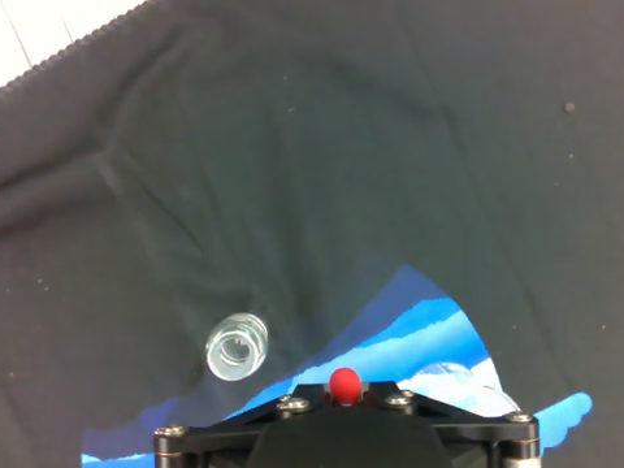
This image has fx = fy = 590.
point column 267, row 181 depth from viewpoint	0.508 m
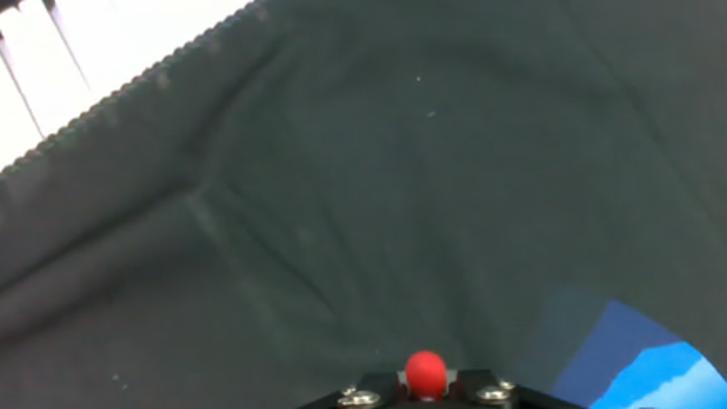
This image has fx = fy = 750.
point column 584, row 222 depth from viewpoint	0.474 m
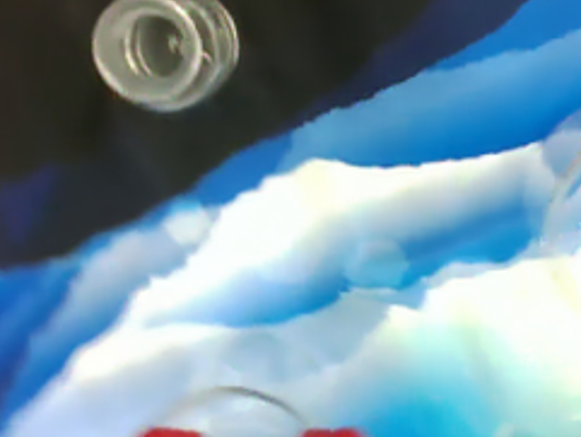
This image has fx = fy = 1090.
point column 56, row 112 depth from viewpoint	0.452 m
